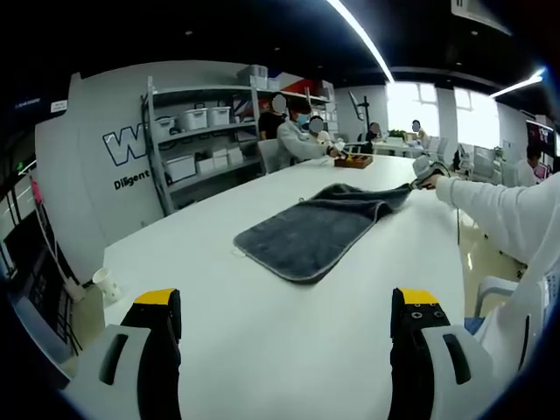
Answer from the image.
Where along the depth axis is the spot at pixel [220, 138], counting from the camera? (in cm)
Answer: 276.4 cm
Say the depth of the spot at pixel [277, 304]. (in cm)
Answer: 33.5 cm
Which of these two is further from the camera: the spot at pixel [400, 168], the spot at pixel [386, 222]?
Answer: the spot at pixel [400, 168]
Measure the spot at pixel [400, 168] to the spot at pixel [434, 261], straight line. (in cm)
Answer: 112.5 cm
